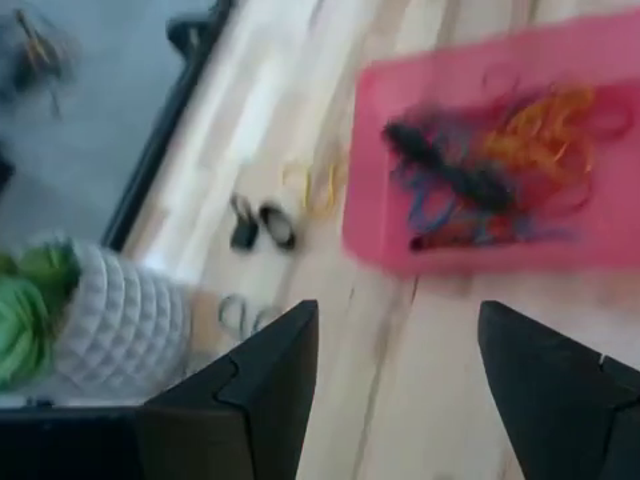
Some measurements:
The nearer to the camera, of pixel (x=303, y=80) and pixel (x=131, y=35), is pixel (x=303, y=80).
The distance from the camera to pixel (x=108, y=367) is 39.5 centimeters.
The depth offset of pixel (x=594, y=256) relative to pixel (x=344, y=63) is -19.0 centimeters.
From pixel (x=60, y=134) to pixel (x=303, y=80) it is 228.1 centimeters.
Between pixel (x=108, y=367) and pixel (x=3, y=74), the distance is 292.5 centimeters.
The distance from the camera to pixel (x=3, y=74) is 261.0 centimeters.
